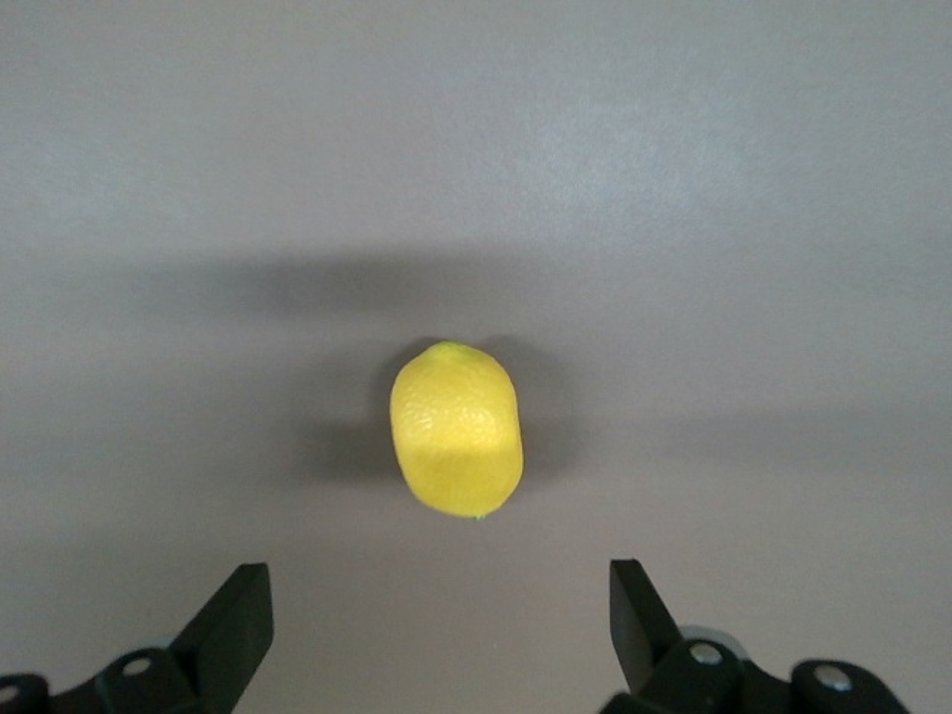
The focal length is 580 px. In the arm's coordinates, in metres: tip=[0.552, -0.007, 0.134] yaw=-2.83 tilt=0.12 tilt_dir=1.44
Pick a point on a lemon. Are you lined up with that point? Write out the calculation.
Lemon: at (458, 432)
Spot straight below the gripper: (461, 460)
Gap right in the picture ≈ -0.001 m
Gap up in the picture ≈ 0.012 m
Picture right, in the arm's axes = (cos(yaw), sin(yaw)) = (cos(-2.83), sin(-2.83)) = (-0.952, -0.307)
Picture up, in the arm's axes = (-sin(yaw), cos(yaw)) = (0.307, -0.952)
Move = gap right × picture right + gap up × picture up = -0.001 × (-0.952, -0.307) + 0.012 × (0.307, -0.952) = (0.005, -0.011) m
New position = tip + move = (0.552, -0.007) + (0.005, -0.011) = (0.557, -0.018) m
Length of the move = √(0.005² + (-0.011)²) = 0.012 m
Lined up (within 0.02 m)? 0.012 < 0.02, so yes
